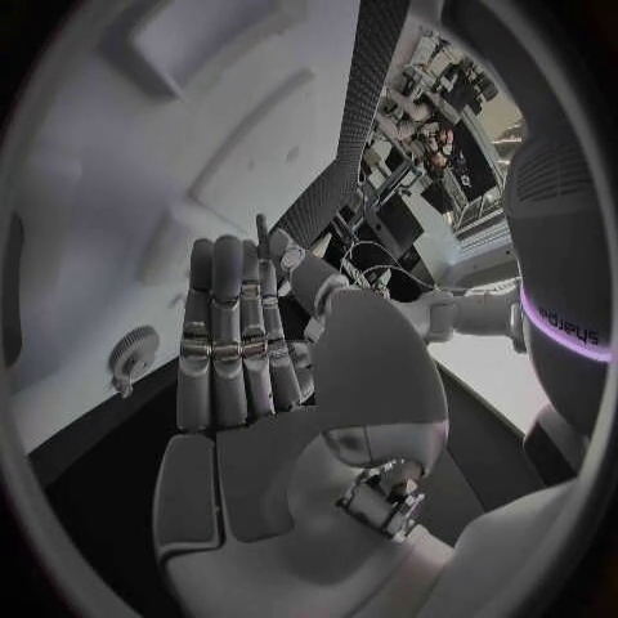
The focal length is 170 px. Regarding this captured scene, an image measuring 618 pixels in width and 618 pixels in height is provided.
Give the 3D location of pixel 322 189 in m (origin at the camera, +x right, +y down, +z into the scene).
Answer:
(0.034, -0.176, 0.295)

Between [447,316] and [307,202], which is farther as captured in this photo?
[447,316]

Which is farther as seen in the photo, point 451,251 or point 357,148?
point 451,251

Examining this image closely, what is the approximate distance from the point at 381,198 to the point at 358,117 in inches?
40.14

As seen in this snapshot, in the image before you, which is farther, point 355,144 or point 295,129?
point 355,144

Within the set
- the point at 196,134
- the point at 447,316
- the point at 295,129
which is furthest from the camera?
the point at 447,316

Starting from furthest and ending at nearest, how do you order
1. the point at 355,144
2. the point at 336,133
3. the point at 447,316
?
the point at 447,316
the point at 355,144
the point at 336,133

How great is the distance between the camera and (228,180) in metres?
0.11

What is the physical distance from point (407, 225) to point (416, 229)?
7.0cm

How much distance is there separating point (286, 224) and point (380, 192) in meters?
0.98

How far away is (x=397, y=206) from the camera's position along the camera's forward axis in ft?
3.37

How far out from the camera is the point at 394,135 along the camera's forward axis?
1.52 metres

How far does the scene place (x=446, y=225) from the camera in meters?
2.58

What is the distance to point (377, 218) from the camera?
1.03m

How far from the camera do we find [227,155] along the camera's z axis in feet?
0.29

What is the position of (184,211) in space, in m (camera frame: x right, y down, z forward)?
(-0.082, -0.052, 0.094)

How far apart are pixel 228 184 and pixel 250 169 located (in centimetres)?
2.0

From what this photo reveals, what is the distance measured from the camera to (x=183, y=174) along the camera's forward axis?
75 mm

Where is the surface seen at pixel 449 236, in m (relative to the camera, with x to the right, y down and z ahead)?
(2.906, -1.141, 2.627)

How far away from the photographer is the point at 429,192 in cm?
200.8

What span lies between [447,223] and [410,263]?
1039 millimetres

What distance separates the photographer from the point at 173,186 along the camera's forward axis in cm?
7.4

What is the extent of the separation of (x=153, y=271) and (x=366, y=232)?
119.0 centimetres
